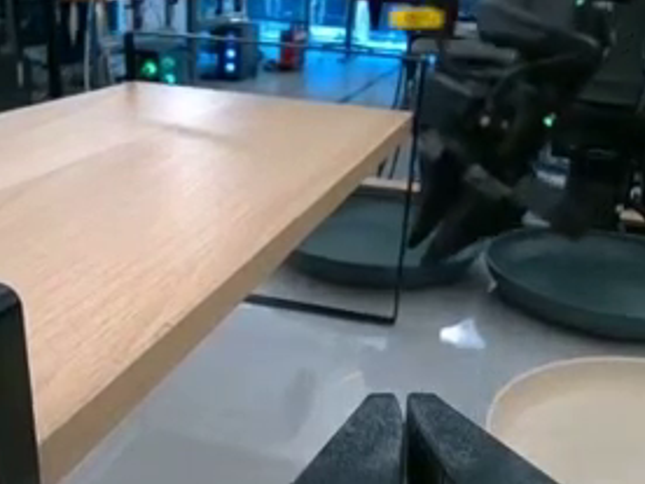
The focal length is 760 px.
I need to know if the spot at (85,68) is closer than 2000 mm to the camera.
No

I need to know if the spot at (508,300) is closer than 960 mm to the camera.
Yes

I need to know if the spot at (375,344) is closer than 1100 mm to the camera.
Yes

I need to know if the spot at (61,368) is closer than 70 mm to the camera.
No

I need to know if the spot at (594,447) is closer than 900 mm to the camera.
Yes

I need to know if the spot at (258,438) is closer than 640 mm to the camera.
Yes

